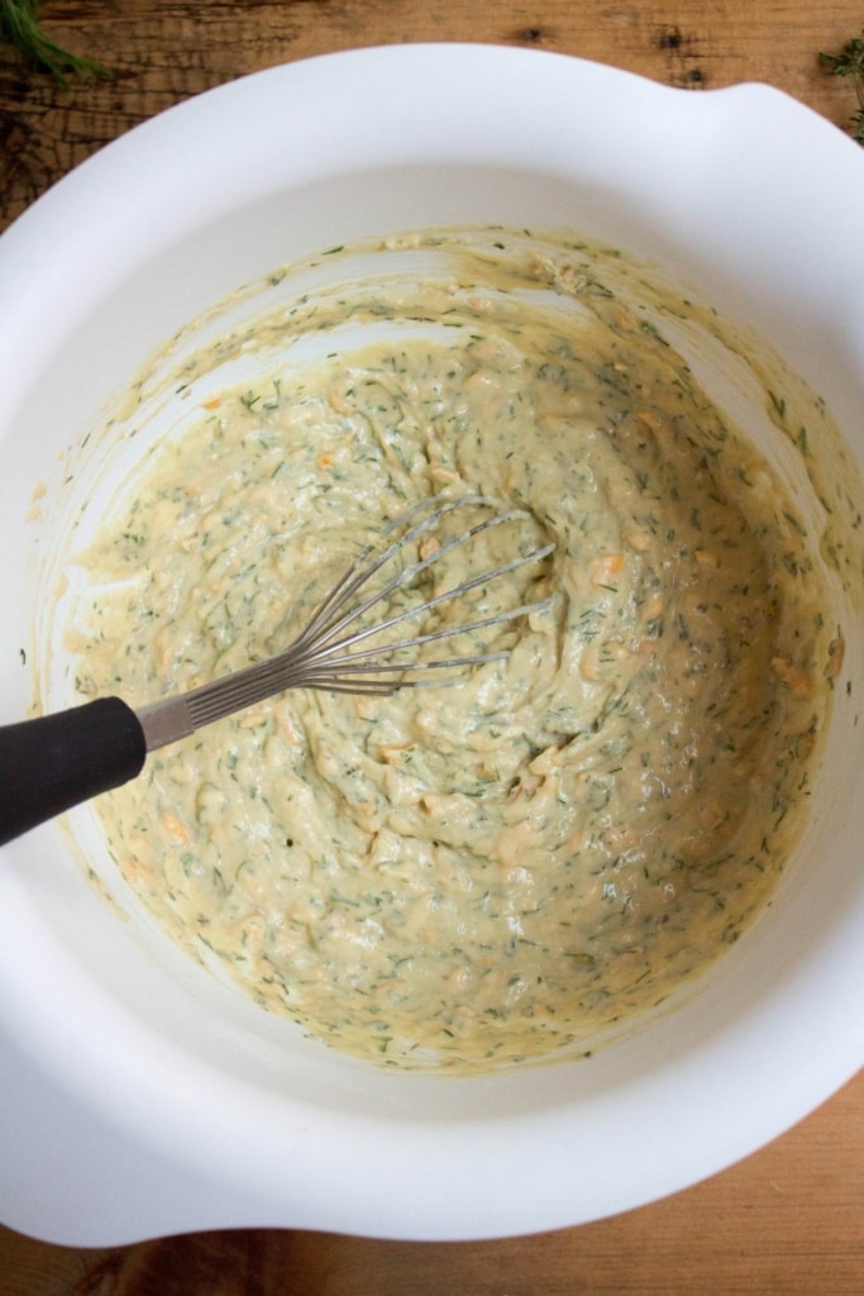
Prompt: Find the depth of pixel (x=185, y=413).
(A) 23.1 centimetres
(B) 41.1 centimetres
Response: B

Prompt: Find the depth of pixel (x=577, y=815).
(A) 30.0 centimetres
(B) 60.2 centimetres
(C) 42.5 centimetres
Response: C

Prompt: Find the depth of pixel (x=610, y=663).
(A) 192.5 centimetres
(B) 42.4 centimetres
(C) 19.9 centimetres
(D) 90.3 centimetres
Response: B

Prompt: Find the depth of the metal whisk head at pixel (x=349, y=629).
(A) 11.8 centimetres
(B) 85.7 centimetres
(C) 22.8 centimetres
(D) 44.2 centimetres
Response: D

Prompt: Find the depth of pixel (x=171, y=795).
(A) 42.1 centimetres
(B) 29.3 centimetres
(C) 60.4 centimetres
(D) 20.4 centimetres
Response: A

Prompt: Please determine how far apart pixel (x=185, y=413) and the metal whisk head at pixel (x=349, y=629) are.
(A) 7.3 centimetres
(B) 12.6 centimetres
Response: A

